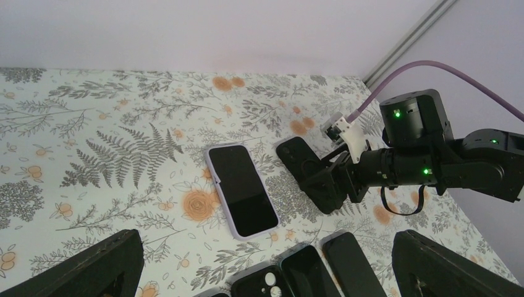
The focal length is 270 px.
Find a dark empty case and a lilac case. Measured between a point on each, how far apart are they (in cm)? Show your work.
Dark empty case: pixel (306, 269), depth: about 37.8 cm
Lilac case: pixel (228, 213), depth: about 37.3 cm
Offset across the image: about 13.6 cm
Depth offset = 37.8 - 37.3 = 0.5 cm
Straight-line distance = sqrt(offset across the image^2 + depth offset^2) = sqrt(13.6^2 + 0.5^2) = 13.6 cm
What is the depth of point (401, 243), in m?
0.089
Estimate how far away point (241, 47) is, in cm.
52.5
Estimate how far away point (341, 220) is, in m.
0.472
